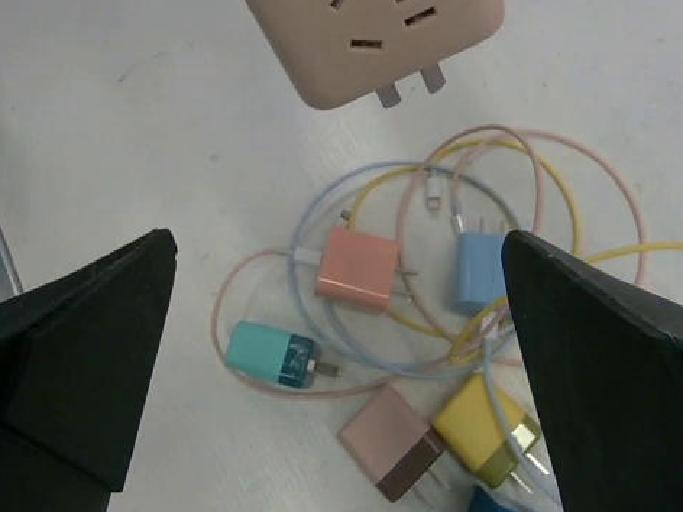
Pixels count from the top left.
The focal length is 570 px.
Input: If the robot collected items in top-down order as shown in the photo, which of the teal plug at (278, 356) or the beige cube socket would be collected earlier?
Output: The beige cube socket.
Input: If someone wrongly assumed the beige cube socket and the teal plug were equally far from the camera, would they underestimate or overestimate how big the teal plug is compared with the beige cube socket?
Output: Underestimate.
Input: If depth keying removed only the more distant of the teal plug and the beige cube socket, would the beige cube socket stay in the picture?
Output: Yes.
